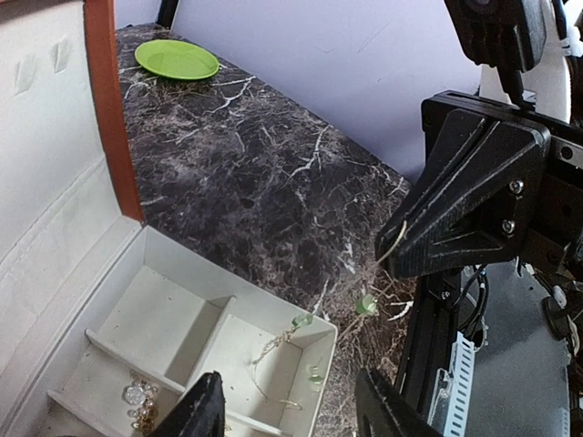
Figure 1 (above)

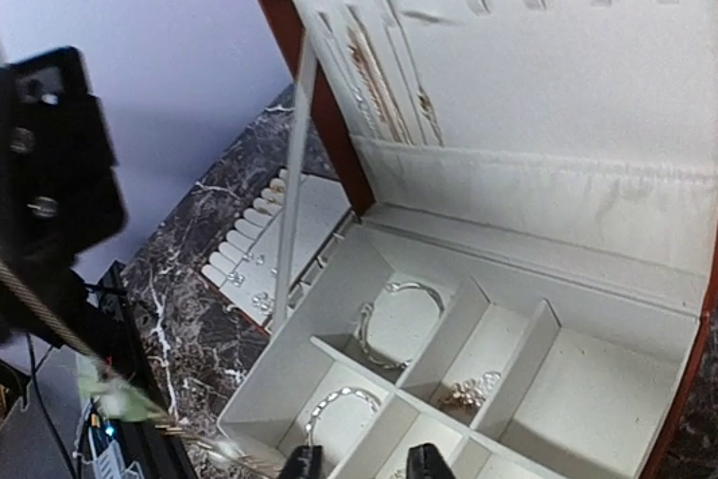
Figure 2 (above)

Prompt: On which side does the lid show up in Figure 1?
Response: Left

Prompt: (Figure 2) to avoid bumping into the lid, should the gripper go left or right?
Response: Left

